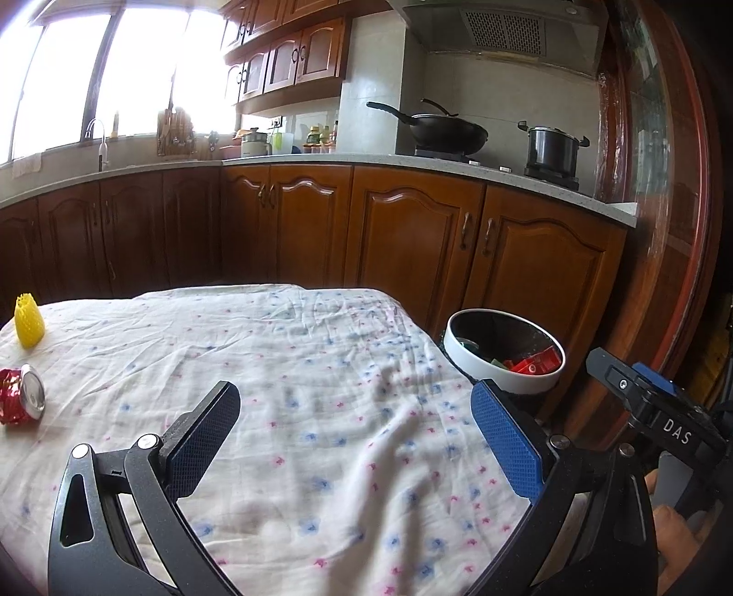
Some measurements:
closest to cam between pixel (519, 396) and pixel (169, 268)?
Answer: Pixel (519, 396)
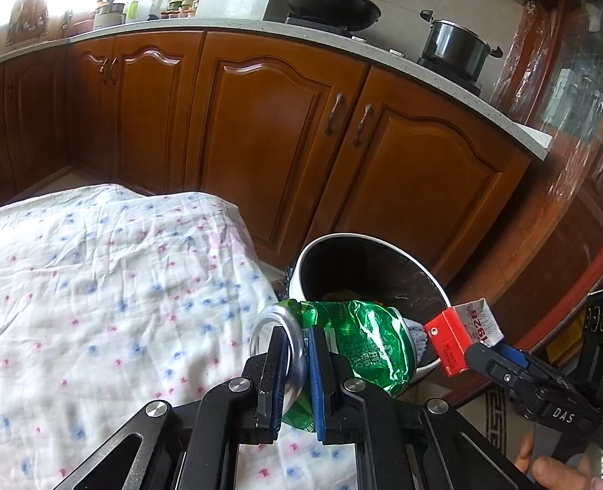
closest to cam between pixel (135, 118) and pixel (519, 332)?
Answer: Pixel (519, 332)
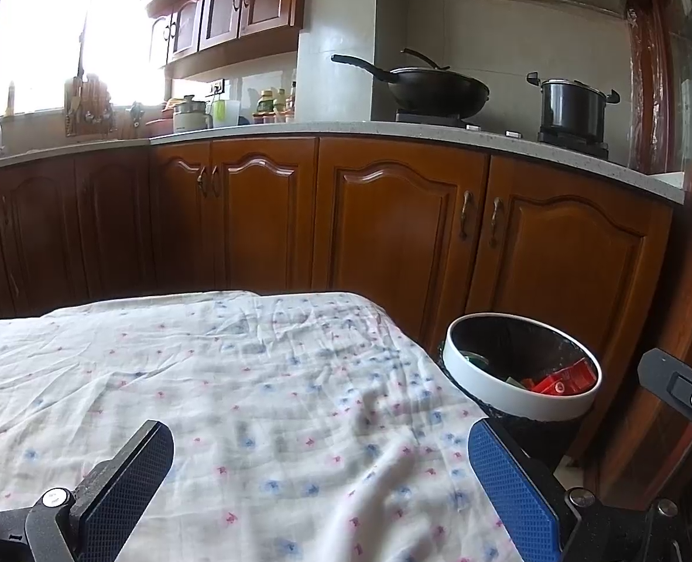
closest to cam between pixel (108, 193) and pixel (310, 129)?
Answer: Pixel (310, 129)
